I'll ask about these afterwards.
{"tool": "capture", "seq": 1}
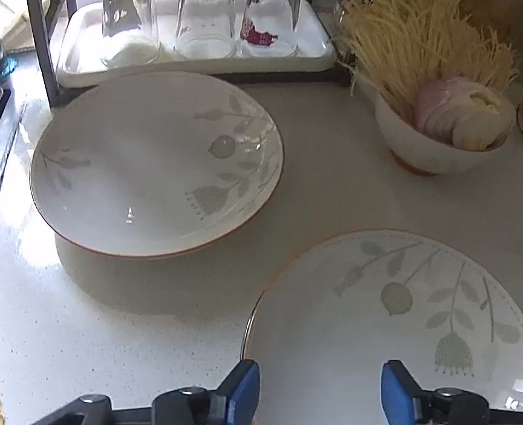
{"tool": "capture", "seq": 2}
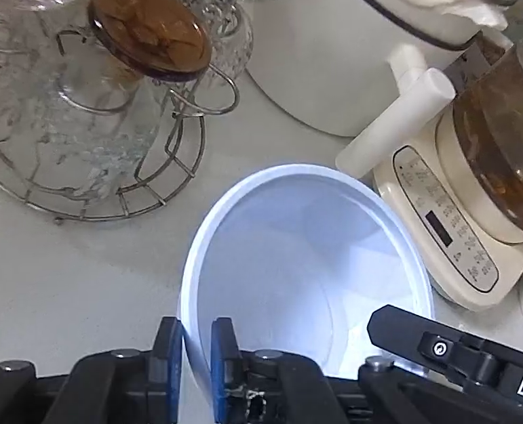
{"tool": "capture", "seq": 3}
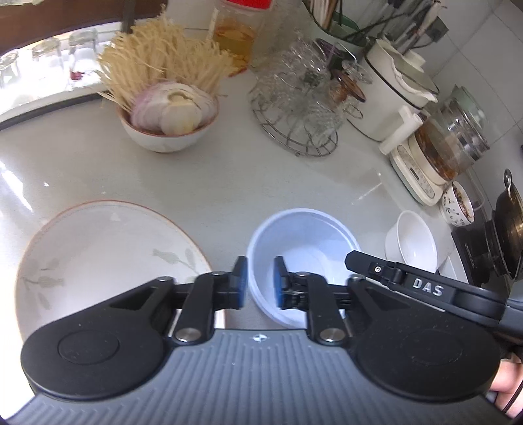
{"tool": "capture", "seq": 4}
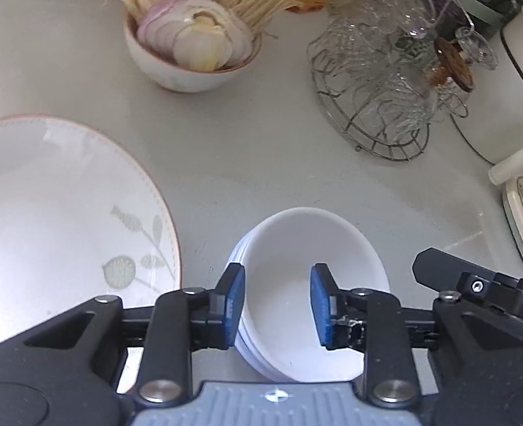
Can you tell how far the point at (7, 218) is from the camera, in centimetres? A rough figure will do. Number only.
23
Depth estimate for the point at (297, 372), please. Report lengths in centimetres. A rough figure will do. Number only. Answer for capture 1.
26
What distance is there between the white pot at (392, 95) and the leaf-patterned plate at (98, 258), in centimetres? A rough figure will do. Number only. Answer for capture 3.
53
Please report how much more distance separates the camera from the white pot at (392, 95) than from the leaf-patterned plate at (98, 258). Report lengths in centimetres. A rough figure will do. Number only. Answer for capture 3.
20
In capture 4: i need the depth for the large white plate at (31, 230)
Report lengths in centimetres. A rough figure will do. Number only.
23
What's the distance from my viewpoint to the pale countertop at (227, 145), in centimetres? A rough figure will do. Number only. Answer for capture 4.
34
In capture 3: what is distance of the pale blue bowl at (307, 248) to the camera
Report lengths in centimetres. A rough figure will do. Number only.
24
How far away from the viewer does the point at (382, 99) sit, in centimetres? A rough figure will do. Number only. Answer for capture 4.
35
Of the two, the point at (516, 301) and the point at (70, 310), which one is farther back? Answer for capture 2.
point at (516, 301)
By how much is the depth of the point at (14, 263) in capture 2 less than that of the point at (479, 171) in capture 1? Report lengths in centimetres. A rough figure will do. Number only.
14
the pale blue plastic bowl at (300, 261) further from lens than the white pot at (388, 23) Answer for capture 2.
No.
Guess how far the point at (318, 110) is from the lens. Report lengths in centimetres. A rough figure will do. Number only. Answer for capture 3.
31
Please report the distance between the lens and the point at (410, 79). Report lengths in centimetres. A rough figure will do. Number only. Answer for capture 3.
35
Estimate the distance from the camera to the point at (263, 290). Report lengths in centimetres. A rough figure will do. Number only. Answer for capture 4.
28
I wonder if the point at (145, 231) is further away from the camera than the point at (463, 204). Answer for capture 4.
No.
